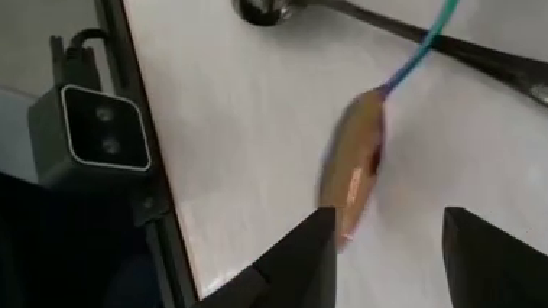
What's the straight distance from the spot at column 249, row 142 over to the spot at column 395, row 74?
Options: 7.8 centimetres | 33.8 centimetres | 16.3 centimetres | 70.3 centimetres

7.8 centimetres

What's the straight distance from the spot at column 226, row 301 over to the spot at column 356, row 265?
Options: 6.7 centimetres | 57.5 centimetres | 28.0 centimetres | 13.6 centimetres

13.6 centimetres

What's the straight distance from the spot at column 531, row 279 over to the spot at column 524, row 178?
Options: 7.2 centimetres | 26.5 centimetres | 11.1 centimetres | 17.2 centimetres

11.1 centimetres

